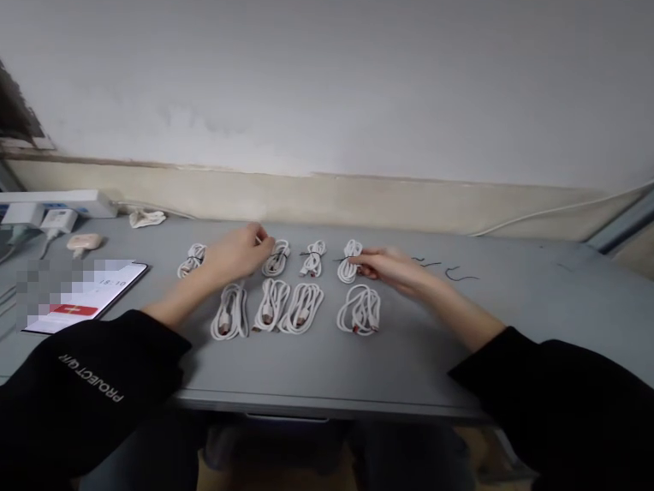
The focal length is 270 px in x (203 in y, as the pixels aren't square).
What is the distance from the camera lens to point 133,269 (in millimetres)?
332

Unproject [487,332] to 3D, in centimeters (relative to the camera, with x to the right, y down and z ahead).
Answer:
(15.0, 11.1, 28.5)

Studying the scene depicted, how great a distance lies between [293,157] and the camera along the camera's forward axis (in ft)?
1.515

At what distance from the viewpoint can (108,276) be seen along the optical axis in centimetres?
30.8

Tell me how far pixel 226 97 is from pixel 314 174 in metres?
0.202

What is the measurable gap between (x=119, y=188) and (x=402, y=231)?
22.51 inches

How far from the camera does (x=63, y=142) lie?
0.390m

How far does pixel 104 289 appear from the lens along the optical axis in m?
0.292

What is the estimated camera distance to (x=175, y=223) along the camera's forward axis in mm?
479

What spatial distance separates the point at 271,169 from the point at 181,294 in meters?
0.336

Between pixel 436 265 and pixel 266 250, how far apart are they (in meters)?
0.283

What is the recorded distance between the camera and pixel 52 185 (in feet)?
1.415

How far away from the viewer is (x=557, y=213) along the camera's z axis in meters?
0.597

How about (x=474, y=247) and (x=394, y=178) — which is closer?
(x=394, y=178)

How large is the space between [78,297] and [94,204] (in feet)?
0.831

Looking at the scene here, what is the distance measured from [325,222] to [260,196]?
0.149 metres

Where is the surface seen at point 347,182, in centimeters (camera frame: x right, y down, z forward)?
(3.2, -14.8, 50.3)

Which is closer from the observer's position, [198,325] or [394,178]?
[198,325]

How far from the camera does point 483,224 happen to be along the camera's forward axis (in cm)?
60.5

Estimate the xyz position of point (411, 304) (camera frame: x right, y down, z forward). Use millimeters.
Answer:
(110, 106, 384)
